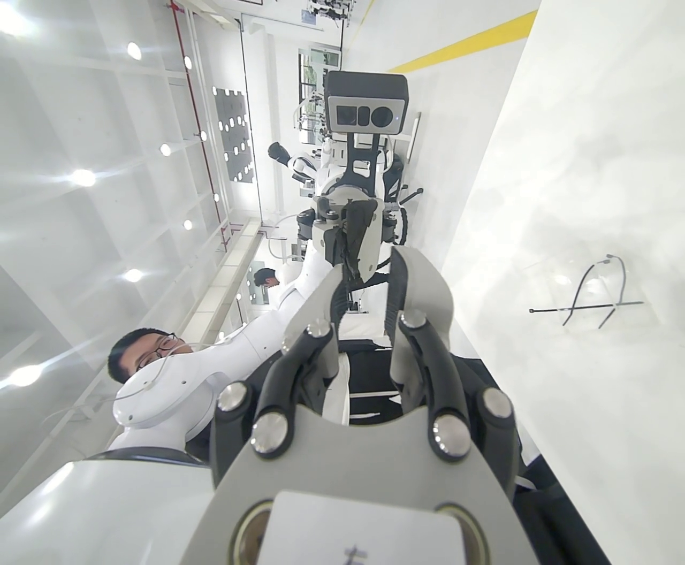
(1) Estimate the camera's range to the surface at (113, 131). Give it in feet.
Solution: 12.3
(2) Estimate the camera's range to the surface at (172, 195). Give it in feet.
Solution: 15.8
(3) Estimate the camera's range to the surface at (491, 459). Give it in feet.
Solution: 0.2
(4) Estimate the camera's range to the surface at (276, 113). Give it in feet.
Solution: 19.4
(5) Estimate the camera's range to the surface at (616, 13). Give it in feet.
Solution: 0.9
